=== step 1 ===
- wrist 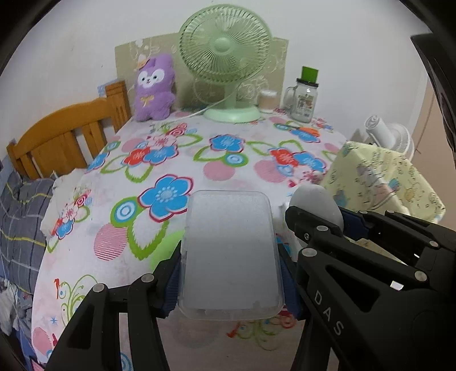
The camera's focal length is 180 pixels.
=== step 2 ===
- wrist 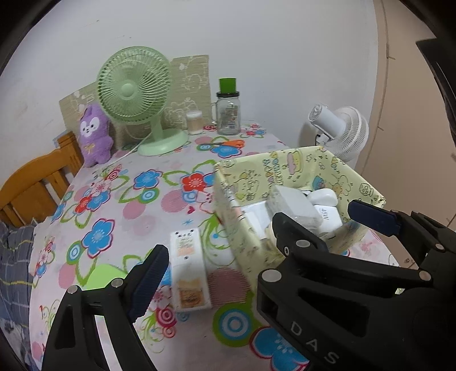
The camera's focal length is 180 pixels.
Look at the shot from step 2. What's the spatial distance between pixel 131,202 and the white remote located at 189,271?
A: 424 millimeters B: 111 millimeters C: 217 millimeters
C

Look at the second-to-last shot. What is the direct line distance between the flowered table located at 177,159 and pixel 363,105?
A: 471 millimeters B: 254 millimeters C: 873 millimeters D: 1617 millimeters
C

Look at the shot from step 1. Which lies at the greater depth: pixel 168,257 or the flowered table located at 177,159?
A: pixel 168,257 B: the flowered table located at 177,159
B

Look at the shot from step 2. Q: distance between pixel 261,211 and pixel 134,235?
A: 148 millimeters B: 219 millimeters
B

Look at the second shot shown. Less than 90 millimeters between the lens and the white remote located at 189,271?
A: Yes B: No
B

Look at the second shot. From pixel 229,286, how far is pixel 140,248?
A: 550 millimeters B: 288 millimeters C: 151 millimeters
C

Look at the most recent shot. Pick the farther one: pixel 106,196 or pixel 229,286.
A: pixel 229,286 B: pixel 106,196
B

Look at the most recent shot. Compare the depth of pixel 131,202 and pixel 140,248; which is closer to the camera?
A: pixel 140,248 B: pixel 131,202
A

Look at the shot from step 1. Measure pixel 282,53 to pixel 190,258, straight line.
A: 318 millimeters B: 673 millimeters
B

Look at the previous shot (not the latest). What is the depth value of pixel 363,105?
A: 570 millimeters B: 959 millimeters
A

